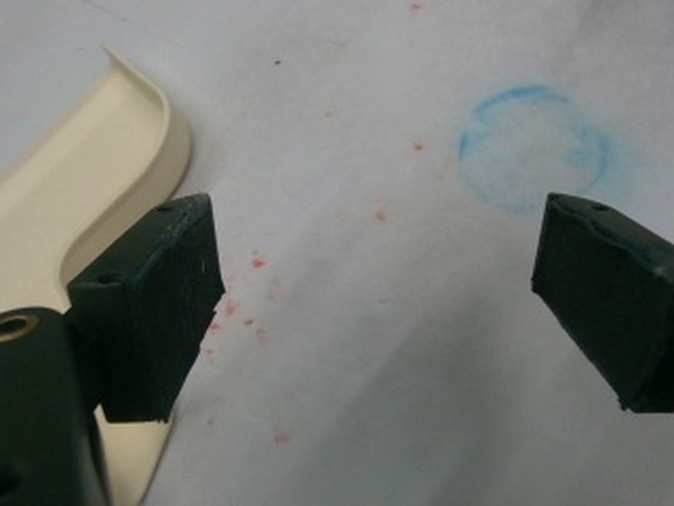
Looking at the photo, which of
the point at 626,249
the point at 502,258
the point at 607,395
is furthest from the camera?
the point at 502,258

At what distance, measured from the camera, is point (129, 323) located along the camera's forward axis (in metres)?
0.074

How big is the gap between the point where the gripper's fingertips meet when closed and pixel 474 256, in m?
0.045

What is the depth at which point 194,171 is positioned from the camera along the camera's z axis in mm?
193

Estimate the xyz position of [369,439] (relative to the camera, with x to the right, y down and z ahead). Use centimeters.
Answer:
(0.9, 5.2, 12.6)

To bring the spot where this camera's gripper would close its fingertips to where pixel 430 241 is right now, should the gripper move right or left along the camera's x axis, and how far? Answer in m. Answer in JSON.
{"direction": "right", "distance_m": 0.021}

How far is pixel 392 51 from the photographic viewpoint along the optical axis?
0.184 meters

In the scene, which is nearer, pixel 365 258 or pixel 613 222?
pixel 613 222

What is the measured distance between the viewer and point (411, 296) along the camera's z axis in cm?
13.9

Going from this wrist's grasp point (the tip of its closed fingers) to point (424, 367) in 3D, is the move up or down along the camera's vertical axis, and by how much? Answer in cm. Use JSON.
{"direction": "down", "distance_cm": 3.7}

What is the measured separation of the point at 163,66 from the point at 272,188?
0.110m

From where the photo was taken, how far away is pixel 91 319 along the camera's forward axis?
0.243 feet

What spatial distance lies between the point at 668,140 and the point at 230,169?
0.152 meters

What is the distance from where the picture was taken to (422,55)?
0.178 m

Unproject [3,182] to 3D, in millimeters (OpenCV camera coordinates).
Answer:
(-165, -35, 231)

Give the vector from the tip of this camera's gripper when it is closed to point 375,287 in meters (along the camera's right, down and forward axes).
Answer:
(0.004, 0.015, 0.037)

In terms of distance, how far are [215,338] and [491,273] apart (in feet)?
0.303

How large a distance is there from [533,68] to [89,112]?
20.5 centimetres

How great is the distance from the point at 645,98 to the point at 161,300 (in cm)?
15.2

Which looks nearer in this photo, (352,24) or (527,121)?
(527,121)

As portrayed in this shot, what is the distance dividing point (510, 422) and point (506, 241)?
52 mm

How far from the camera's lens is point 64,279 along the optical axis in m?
0.164

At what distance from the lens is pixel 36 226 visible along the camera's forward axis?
210 millimetres

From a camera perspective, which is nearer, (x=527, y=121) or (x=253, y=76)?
(x=527, y=121)

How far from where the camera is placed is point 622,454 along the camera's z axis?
0.105 m

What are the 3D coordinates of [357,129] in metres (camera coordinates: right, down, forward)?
(0.008, -0.047, 0.173)

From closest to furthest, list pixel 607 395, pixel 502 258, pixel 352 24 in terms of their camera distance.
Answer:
pixel 607 395
pixel 502 258
pixel 352 24
